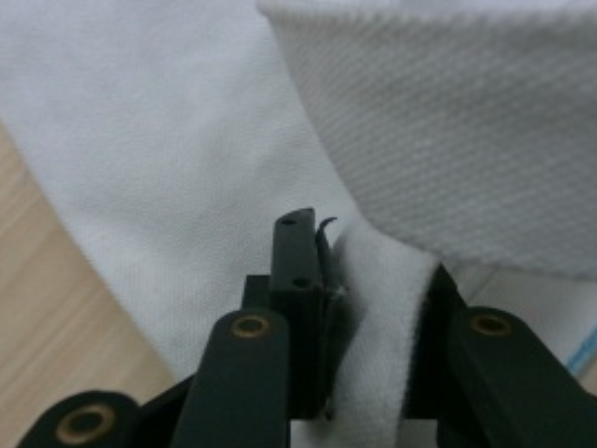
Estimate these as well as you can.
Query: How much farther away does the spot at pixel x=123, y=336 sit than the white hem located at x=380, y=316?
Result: 0.058 meters behind.
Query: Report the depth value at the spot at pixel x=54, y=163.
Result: Looks like 0.178 meters.
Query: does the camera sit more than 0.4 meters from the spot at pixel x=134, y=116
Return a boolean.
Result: False
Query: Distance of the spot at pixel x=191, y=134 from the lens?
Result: About 0.171 meters.
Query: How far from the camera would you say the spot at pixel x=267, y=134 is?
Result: Around 0.165 meters.
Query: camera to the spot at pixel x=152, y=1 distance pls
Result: Around 0.197 meters.
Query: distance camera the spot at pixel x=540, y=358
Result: It's 0.066 meters away.
